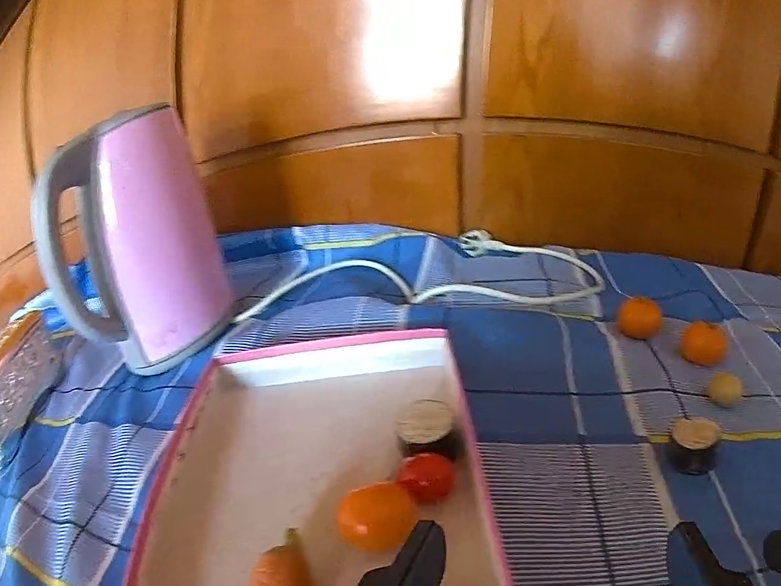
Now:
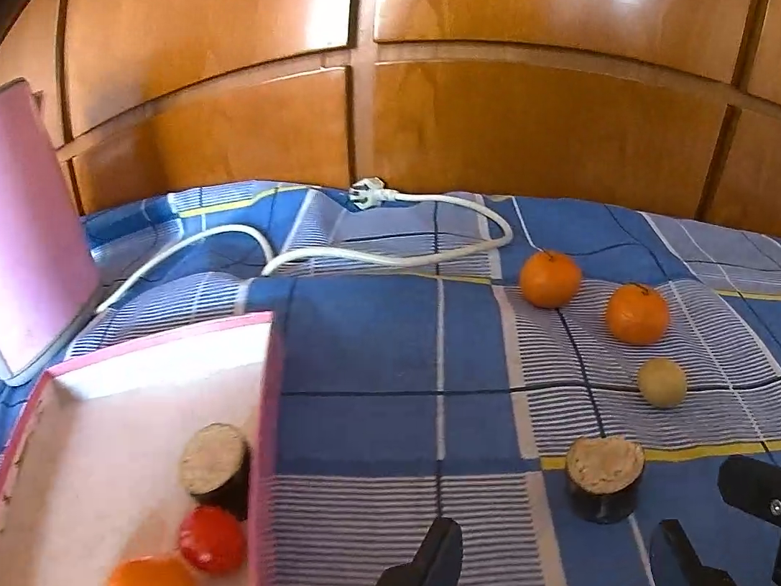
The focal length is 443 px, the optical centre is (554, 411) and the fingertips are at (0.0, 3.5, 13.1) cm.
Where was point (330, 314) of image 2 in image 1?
[481, 336]
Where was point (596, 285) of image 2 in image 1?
[672, 323]
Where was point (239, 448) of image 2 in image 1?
[450, 416]
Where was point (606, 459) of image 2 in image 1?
[697, 430]
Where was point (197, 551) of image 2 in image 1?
[420, 482]
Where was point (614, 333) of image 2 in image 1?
[688, 358]
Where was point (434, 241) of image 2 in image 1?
[547, 286]
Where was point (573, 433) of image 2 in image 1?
[668, 420]
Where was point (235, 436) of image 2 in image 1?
[445, 408]
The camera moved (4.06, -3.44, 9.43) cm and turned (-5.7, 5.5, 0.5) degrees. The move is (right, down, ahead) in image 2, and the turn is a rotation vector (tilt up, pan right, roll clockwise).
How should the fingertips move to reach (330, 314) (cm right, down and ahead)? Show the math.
Match in image 1: (481, 336)
Lens distortion: too large to triangulate
Depth ≈ 23.2 cm
Right of the camera ≈ -13.2 cm
Down from the camera ≈ -5.7 cm
Offset = (right, down, depth) - fingertips = (-13.2, -5.7, 23.2) - (0.0, 3.5, 13.1) = (-13.2, -9.2, 10.1) cm
Between the fingers? no
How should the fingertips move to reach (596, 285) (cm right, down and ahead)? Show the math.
Match in image 1: (672, 323)
Lens distortion: too large to triangulate
Depth ≈ 30.3 cm
Right of the camera ≈ 3.0 cm
Down from the camera ≈ -8.8 cm
Offset = (right, down, depth) - fingertips = (3.0, -8.8, 30.3) - (0.0, 3.5, 13.1) = (3.0, -12.3, 17.2) cm
Between the fingers? no
